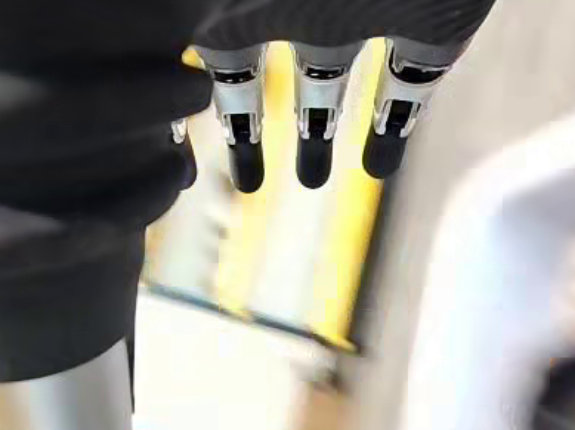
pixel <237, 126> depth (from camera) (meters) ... 0.159
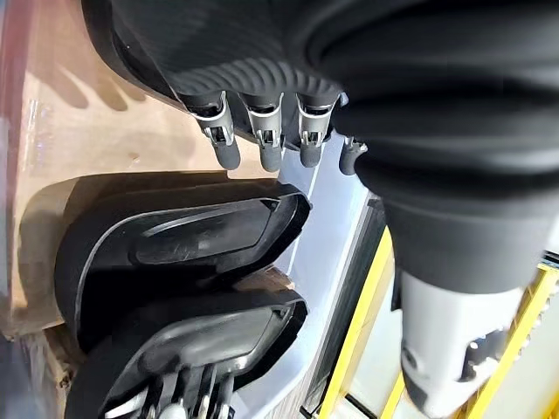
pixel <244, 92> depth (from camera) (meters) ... 0.094
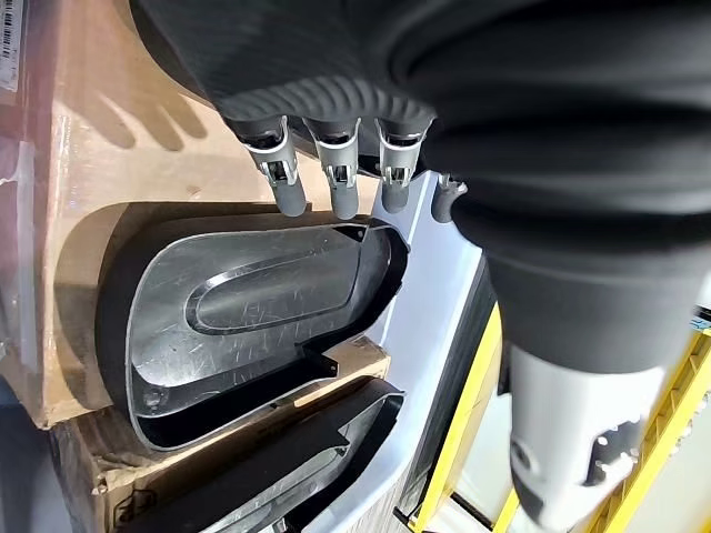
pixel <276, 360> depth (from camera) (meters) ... 0.338
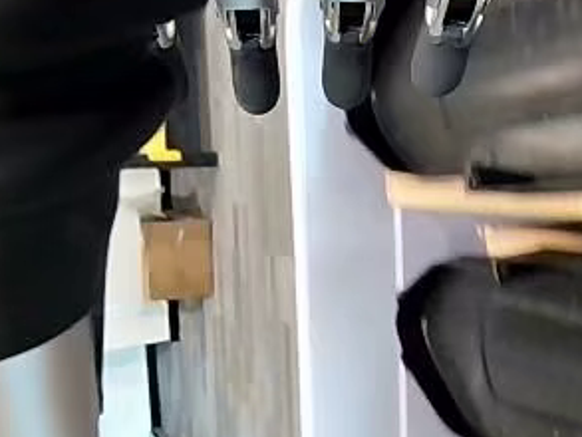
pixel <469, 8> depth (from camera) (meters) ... 0.143
